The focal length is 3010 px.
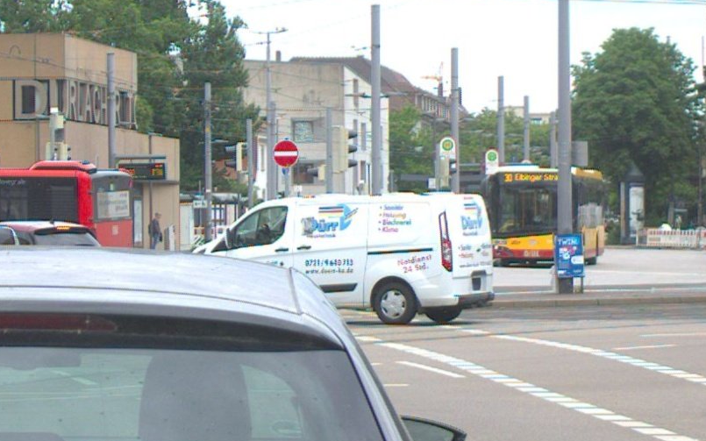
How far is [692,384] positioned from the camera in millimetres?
28429

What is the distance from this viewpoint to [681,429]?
75.8 ft

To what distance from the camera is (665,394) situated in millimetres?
27323

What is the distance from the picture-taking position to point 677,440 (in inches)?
878

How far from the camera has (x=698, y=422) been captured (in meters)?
24.0
